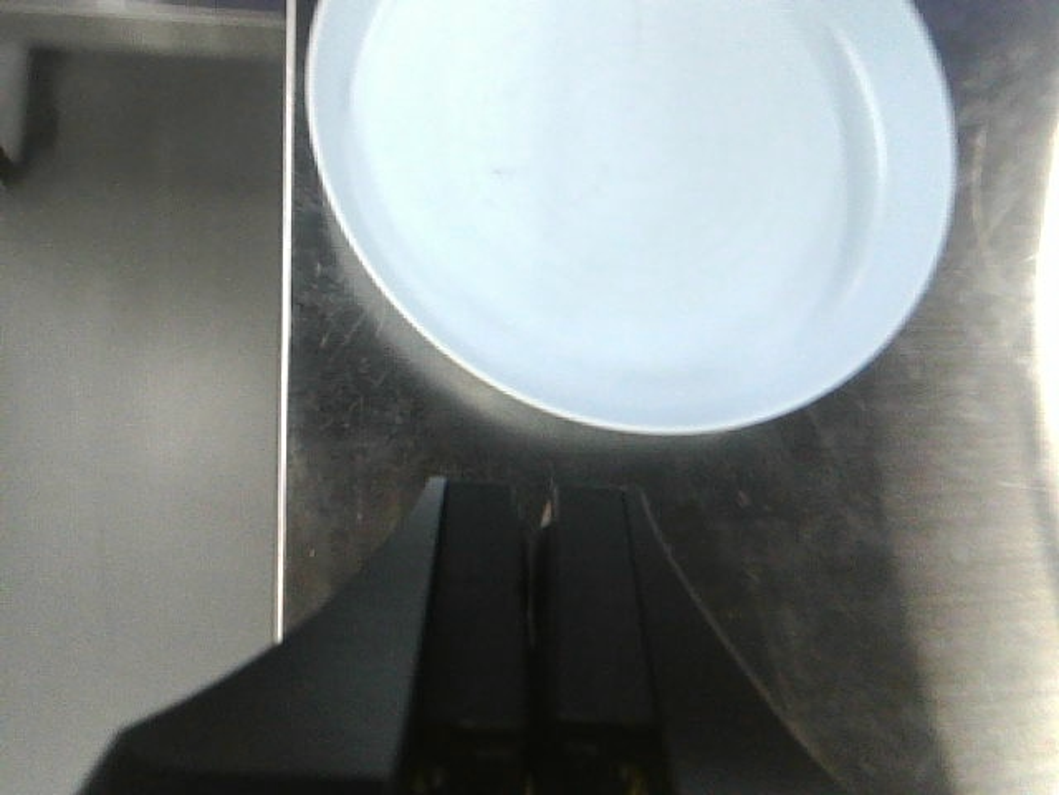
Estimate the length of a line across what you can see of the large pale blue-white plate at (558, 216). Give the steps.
Physical size: about 17.8 cm
Edge pixels: (336, 216), (948, 216)
Size in the image = 948 - 336 = 612 px
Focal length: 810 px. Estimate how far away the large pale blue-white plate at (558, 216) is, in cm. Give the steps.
Depth = focal length * physical size / size in the image = 810 * 17.8 / 612 = 23.6 cm
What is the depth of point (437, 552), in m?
0.095
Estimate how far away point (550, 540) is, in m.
0.097
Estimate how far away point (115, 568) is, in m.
0.951
